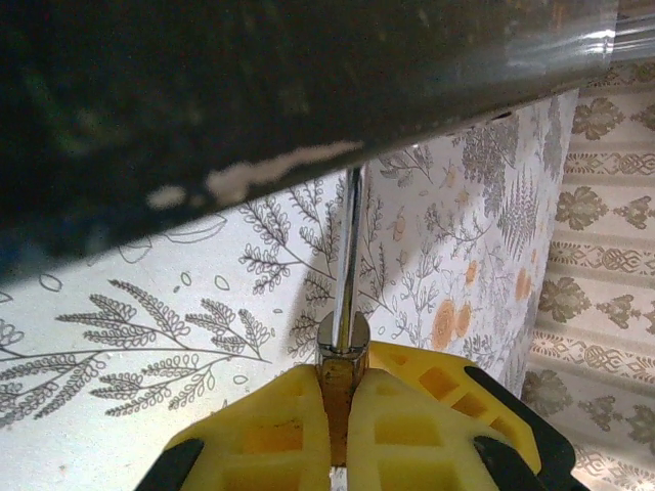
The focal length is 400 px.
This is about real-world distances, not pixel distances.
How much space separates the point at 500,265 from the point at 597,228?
311mm

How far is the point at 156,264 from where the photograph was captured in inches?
4.31

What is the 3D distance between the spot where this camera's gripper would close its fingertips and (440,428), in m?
0.032

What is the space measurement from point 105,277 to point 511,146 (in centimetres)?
34.6

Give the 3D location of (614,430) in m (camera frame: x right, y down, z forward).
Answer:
(0.379, 0.246, 0.528)

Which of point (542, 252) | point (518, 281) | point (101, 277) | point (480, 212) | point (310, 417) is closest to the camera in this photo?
point (310, 417)

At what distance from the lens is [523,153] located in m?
0.389

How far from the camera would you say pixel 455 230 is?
10.92 inches

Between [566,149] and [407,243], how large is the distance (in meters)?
0.471

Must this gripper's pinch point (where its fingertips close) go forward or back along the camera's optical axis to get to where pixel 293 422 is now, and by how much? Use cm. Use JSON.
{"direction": "back", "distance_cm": 2.3}

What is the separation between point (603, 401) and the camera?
541mm

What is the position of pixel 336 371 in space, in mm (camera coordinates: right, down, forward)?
(1, 27, 84)

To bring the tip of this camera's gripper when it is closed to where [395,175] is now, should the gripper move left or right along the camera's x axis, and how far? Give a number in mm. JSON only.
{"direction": "right", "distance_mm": 31}

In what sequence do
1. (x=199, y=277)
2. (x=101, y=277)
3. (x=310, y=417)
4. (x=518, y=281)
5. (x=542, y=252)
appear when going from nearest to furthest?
1. (x=310, y=417)
2. (x=101, y=277)
3. (x=199, y=277)
4. (x=518, y=281)
5. (x=542, y=252)

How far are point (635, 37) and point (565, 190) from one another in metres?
0.235

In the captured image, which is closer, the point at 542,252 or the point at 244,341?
the point at 244,341

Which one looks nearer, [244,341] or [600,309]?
[244,341]

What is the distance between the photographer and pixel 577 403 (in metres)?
0.558

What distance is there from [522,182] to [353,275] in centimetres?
37.8

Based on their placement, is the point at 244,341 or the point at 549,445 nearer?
the point at 549,445

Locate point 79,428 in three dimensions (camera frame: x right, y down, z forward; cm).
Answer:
(-6.3, 4.6, 9.9)

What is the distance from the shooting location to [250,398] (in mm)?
77

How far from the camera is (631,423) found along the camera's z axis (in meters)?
0.519

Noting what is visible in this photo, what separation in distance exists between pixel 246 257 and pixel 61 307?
0.055 metres

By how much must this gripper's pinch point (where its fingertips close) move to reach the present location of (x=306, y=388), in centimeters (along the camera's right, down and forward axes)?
(-0.7, -0.5, -1.2)

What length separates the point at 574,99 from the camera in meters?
0.561

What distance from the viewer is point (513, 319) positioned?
0.452 meters
